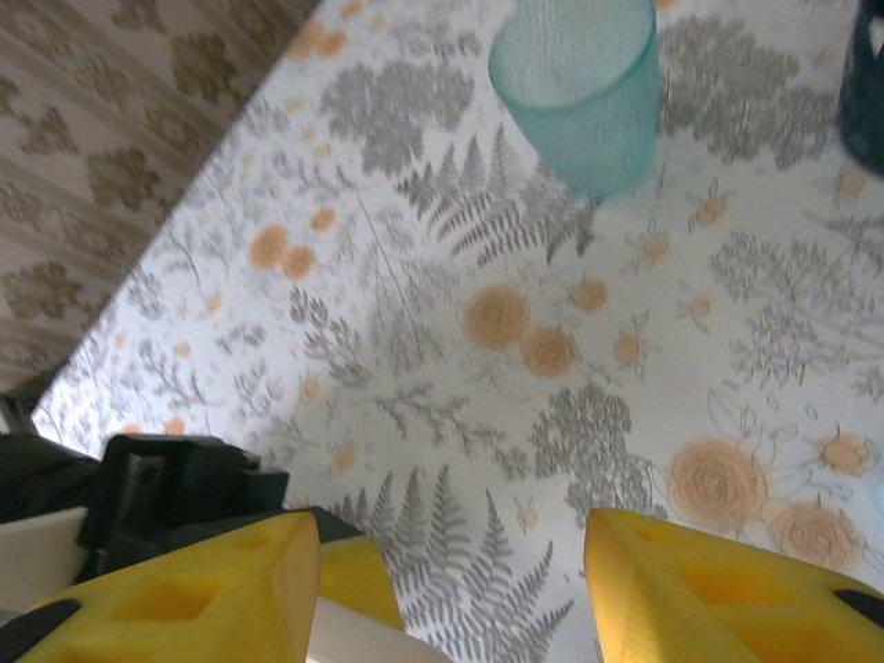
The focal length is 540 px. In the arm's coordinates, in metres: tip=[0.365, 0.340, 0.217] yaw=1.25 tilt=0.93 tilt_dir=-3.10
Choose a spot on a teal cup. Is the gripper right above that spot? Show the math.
Teal cup: at (572, 62)
Going straight down, the gripper lands at: (628, 551)
Gap right in the image ≈ 0.019 m (measured parallel to the ground, though from here the point appears left of the landing spot)
Gap up in the image ≈ 0.225 m
Image right, in the arm's axes = (cos(yaw), sin(yaw)) = (cos(1.25), sin(1.25)) = (0.315, 0.949)
Image up, in the arm's axes = (-sin(yaw), cos(yaw)) = (-0.949, 0.315)
Move = gap right · image right + gap up · image up = 0.019 · (0.315, 0.949) + 0.225 · (-0.949, 0.315) = (-0.208, 0.089) m
New position = tip + move = (0.365, 0.340) + (-0.208, 0.089) = (0.157, 0.429) m
Length of the move = √((-0.208)² + 0.089²) = 0.226 m
Lined up (within 0.02 m)? 0.226 ≥ 0.02, so no
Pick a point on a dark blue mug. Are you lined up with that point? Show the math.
Dark blue mug: at (861, 107)
Going straight down, the gripper lands at: (628, 551)
Gap right in the image ≈ 0.133 m
Gap up in the image ≈ 0.178 m
Image right, in the arm's axes = (cos(yaw), sin(yaw)) = (cos(1.25), sin(1.25)) = (0.315, 0.949)
Image up, in the arm's axes = (-sin(yaw), cos(yaw)) = (-0.949, 0.315)
Move = gap right · image right + gap up · image up = 0.133 · (0.315, 0.949) + 0.178 · (-0.949, 0.315) = (-0.127, 0.182) m
New position = tip + move = (0.365, 0.340) + (-0.127, 0.182) = (0.238, 0.522) m
Length of the move = √((-0.127)² + 0.182²) = 0.222 m
Lined up (within 0.02 m)? 0.222 ≥ 0.02, so no
